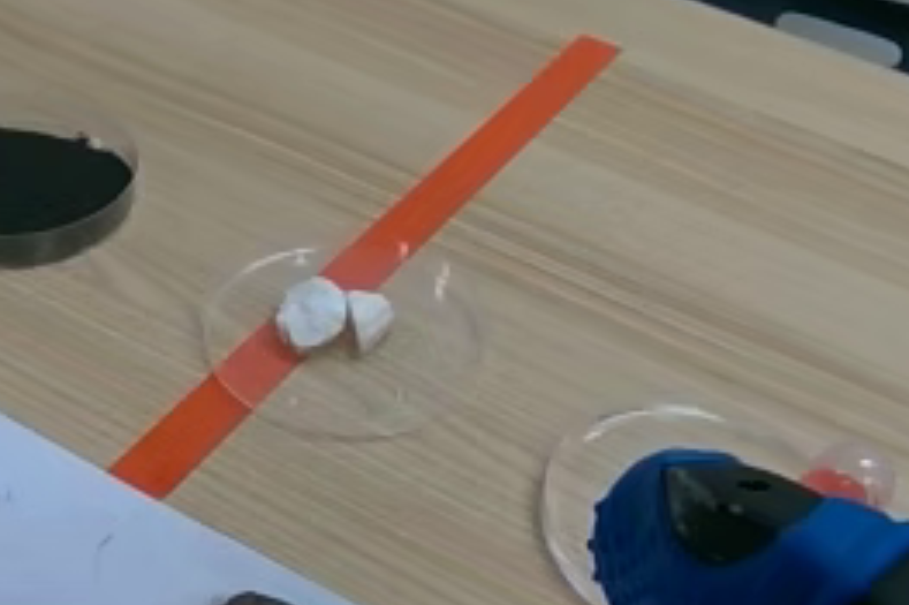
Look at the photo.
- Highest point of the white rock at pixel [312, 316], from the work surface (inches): 0.6
